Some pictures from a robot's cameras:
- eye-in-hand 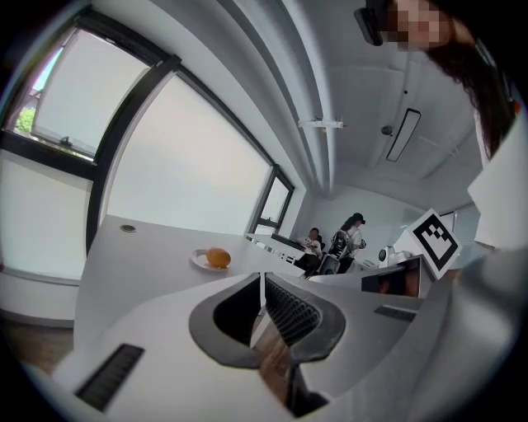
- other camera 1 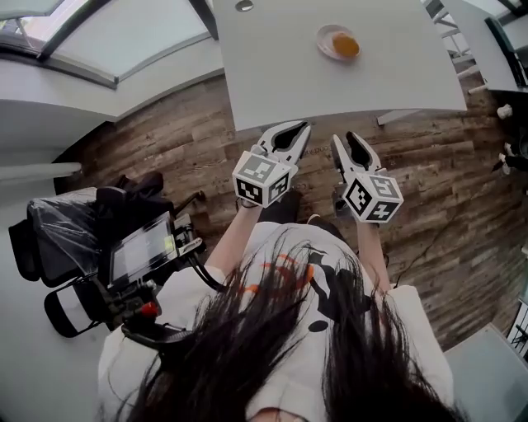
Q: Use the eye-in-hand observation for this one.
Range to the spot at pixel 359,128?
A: 1901mm, roughly.
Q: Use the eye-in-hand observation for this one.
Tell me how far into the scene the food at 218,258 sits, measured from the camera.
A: 403mm, roughly.
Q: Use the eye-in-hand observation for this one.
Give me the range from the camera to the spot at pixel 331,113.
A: 811mm, roughly.
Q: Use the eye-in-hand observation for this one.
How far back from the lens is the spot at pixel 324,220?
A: I'd say 3011mm.
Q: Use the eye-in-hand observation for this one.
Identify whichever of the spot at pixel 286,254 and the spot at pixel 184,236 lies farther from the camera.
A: I think the spot at pixel 286,254.
